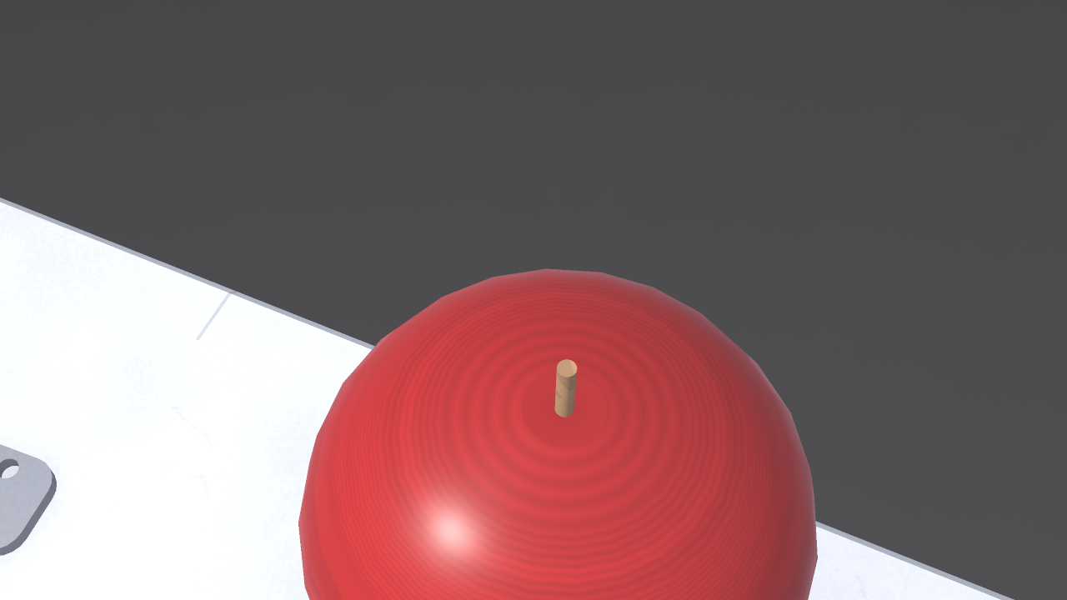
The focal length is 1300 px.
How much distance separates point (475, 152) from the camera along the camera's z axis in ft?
3.91

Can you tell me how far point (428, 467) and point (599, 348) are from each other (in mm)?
28

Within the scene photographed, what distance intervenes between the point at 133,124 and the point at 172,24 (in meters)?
0.13

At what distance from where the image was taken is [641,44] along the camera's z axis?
1270 millimetres

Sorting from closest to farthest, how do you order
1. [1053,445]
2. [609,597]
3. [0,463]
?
[609,597] < [0,463] < [1053,445]

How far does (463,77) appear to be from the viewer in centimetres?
124.3

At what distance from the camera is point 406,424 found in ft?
0.56

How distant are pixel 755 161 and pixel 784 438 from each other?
103.3 centimetres

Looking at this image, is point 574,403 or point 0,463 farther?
point 0,463

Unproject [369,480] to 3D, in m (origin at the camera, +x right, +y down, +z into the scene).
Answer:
(-0.022, 0.024, 0.171)

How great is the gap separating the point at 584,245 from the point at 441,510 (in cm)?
97.4

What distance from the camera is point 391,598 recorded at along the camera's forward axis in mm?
166

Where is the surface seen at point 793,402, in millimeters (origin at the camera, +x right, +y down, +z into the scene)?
(210, 83, 1049)

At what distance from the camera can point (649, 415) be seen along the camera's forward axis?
0.553 ft

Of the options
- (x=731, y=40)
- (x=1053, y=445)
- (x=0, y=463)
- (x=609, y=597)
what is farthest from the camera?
(x=731, y=40)

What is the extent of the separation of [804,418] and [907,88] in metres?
0.39

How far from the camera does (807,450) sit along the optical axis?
3.362 feet

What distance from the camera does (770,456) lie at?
6.92 inches

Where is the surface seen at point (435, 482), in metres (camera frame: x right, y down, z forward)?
(-0.013, 0.023, 0.166)

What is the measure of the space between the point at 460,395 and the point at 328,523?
26mm

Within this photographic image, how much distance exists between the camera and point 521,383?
0.17 meters

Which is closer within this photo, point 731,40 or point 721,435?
point 721,435
